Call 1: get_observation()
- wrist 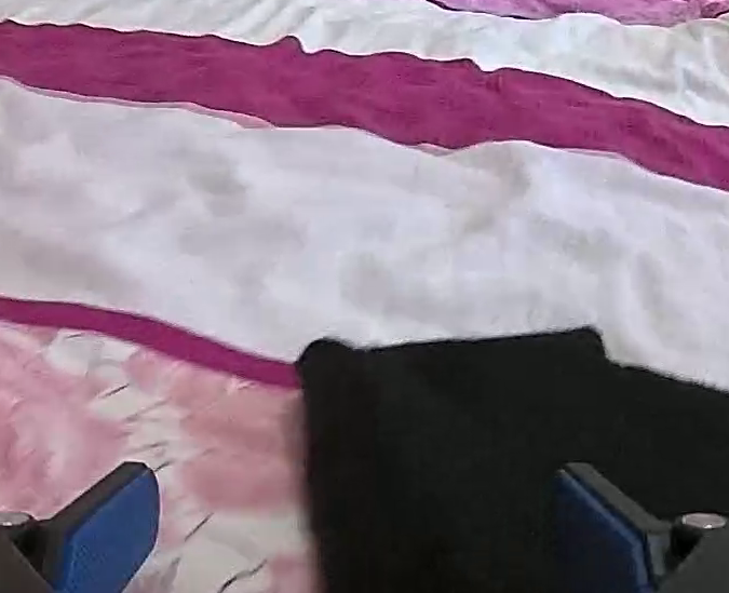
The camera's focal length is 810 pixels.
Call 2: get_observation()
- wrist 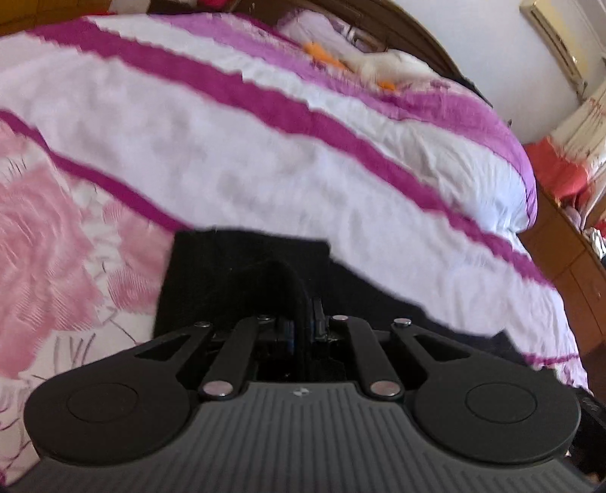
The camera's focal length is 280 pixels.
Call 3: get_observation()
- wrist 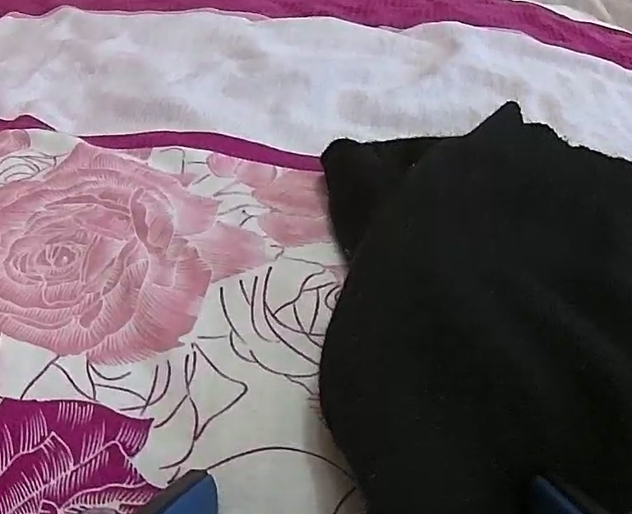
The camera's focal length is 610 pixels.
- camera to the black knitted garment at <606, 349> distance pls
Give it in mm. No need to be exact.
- 173mm
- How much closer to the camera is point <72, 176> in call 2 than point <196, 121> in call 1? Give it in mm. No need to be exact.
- 275mm
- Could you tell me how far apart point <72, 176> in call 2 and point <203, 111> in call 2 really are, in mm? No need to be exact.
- 167mm
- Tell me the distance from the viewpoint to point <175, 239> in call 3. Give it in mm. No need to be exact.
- 226mm
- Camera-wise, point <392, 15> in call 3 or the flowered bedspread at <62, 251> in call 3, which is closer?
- the flowered bedspread at <62, 251> in call 3
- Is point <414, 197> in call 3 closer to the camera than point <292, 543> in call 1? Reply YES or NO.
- NO
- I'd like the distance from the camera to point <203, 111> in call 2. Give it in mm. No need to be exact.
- 268mm
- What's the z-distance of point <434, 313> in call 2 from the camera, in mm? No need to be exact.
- 237mm
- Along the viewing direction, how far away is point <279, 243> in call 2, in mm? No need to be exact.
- 185mm
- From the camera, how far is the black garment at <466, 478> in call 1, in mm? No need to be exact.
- 207mm
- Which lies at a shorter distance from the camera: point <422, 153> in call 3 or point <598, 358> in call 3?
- point <598, 358> in call 3
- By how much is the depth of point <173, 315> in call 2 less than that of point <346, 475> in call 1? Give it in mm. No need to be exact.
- 77mm
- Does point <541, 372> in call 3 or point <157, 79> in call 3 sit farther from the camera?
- point <157, 79> in call 3
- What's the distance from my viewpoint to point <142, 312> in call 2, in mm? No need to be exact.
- 118mm
